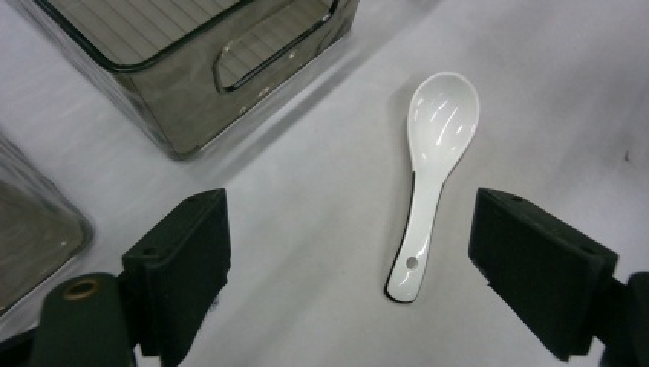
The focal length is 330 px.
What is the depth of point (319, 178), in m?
0.188
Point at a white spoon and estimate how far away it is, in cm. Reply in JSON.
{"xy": [432, 161], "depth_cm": 19.8}
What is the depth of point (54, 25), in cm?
11.6
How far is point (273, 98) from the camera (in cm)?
20.1
